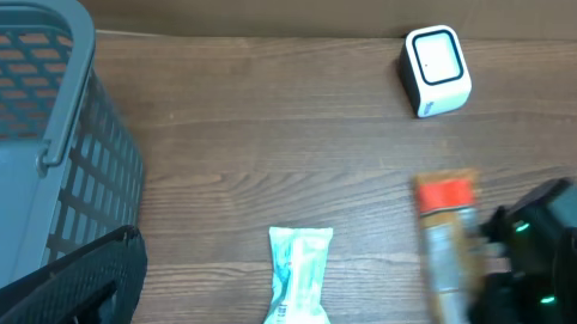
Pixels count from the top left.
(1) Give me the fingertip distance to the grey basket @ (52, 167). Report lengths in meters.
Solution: 0.305
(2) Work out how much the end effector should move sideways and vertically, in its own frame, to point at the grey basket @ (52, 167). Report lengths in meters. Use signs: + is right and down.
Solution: -0.228, 0.098
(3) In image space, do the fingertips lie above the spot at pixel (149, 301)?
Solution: yes
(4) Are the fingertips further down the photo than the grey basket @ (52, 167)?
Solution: yes
